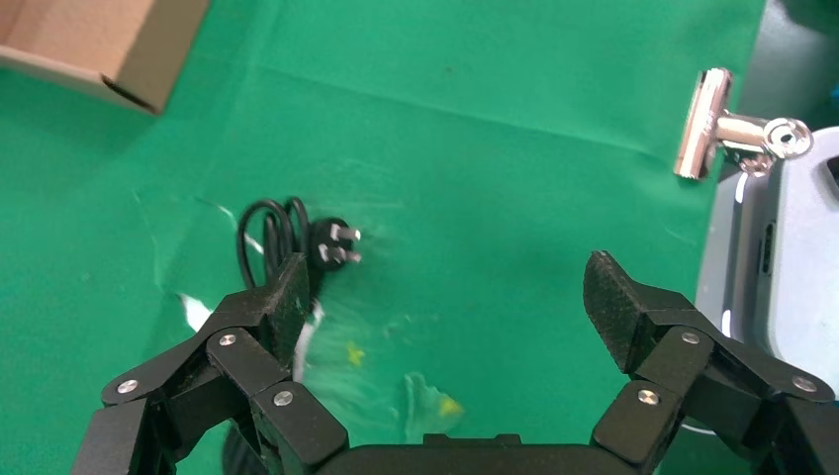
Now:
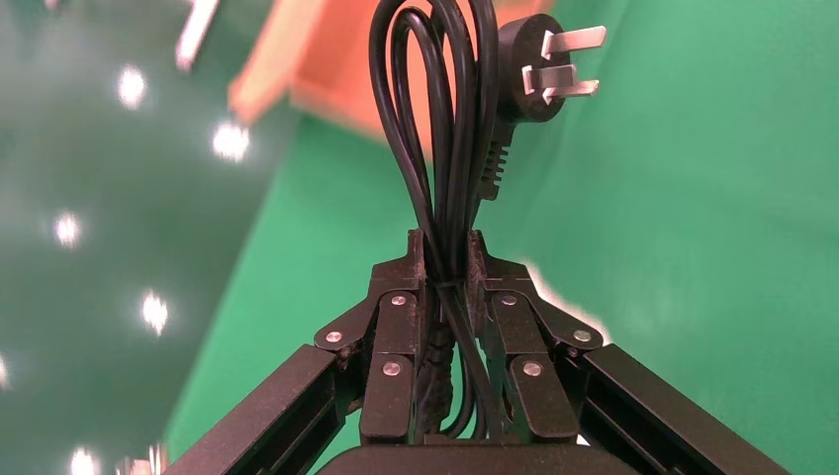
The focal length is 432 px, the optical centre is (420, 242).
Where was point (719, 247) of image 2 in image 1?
[403, 144]
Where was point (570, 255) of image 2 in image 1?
[269, 171]
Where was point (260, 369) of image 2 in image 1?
out of view
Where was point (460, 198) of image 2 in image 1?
moved
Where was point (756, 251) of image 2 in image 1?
[433, 143]
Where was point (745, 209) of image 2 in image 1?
[422, 105]
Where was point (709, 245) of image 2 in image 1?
[395, 143]
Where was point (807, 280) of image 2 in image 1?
[476, 164]
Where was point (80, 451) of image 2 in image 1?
out of view
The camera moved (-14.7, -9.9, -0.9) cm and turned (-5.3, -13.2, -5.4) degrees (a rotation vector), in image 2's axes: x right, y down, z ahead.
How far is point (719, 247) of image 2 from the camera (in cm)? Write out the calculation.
Same point in image 1: (403, 144)
Lens distortion: small
With the camera's turn undone = (403, 144) rotated by (5.3, 13.2, 5.4) degrees = (516, 102)
Shift in x = 516 − 719 = -203 px
Pixels from centre = 516 − 420 = 96 px
Depth = (focal length × move right − pixels from centre × move ahead) / shift = (432 × (-14.7) − 96 × (-0.9)) / (-203) = (-6350.4 − (-86.4)) / (-203) = -6264 / (-203) = 30.9 cm
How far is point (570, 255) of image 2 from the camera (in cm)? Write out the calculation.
Same point in image 1: (269, 171)
Lens distortion: small
With the camera's turn undone = (269, 171) rotated by (5.3, 13.2, 5.4) degrees = (381, 125)
Shift in x = 381 − 570 = -189 px
Pixels from centre = 381 − 420 = -39 px
Depth = (focal length × move right − pixels from centre × move ahead) / shift = (432 × (-14.7) − (-39) × (-0.9)) / (-189) = (-6350.4 − 35.1) / (-189) = -6385.5 / (-189) = 33.8 cm
